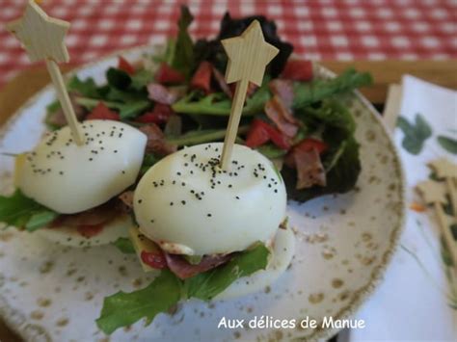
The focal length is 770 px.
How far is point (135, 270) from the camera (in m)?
0.296
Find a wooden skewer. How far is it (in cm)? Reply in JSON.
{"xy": [244, 72], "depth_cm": 24.5}
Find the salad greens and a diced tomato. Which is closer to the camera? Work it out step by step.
Salad greens: pixel (177, 290), depth ~ 26.3 cm
Diced tomato: pixel (265, 135), depth ~ 33.3 cm
Comparison: 26.3 < 33.3
Closer to the camera: salad greens
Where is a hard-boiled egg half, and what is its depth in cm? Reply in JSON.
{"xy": [216, 208], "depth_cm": 25.7}
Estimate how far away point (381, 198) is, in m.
0.319
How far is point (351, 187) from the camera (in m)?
0.322
